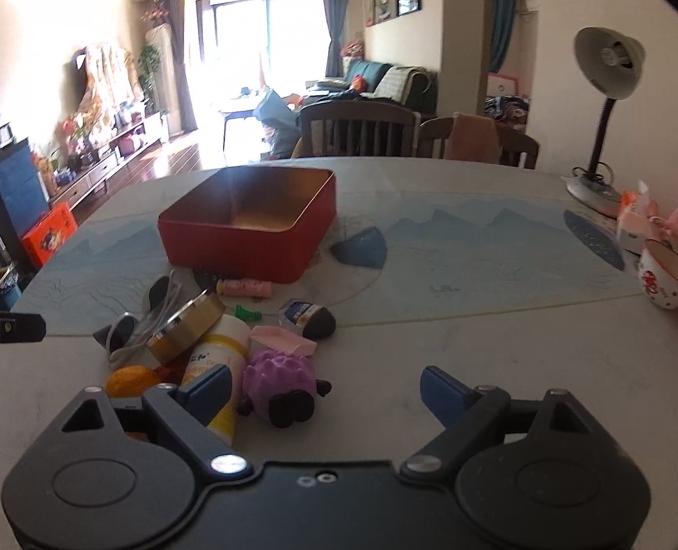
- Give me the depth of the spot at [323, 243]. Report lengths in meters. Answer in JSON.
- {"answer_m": 0.390}
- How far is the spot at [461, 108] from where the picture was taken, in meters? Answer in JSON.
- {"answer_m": 1.858}
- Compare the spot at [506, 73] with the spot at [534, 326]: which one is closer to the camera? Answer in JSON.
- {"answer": "spot at [534, 326]"}
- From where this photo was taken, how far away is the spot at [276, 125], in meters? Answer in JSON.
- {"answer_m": 2.279}
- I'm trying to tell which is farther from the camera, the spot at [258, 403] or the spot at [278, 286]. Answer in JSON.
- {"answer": "spot at [278, 286]"}
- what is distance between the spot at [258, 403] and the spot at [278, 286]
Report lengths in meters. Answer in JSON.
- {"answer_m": 0.146}
